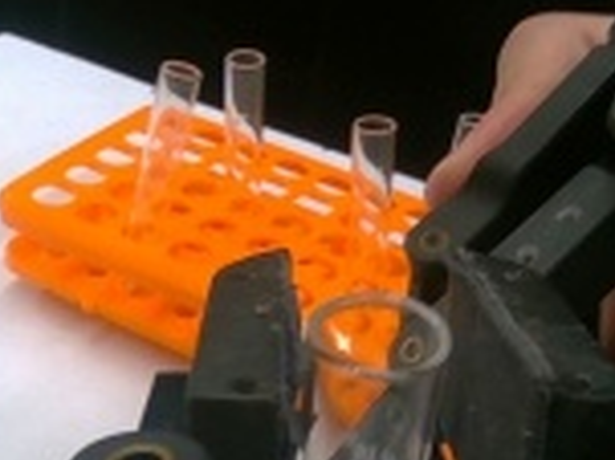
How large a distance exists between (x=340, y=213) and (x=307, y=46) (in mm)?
827

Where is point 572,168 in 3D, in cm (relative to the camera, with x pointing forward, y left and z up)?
(15.4, -4.5, 1.0)

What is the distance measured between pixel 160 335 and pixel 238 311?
0.269m

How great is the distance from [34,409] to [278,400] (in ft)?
0.910

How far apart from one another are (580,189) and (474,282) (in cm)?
5.9

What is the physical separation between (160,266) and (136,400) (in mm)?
53

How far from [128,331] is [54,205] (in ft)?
0.200

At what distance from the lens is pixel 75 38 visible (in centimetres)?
140.9

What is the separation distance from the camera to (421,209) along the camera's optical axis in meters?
0.404

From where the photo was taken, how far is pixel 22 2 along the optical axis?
4.629 ft

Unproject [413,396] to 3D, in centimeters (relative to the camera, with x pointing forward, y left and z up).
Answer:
(8.4, -1.0, -1.6)

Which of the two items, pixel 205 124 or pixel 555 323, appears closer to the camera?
pixel 555 323

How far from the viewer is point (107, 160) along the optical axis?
404mm

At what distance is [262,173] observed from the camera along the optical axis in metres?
0.411

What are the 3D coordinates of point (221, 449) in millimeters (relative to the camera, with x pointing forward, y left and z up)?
(75, 7, -19)

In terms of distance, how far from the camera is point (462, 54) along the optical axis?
1078 millimetres

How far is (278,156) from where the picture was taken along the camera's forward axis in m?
0.425

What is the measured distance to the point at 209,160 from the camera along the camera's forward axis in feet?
1.355

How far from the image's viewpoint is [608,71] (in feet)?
0.507
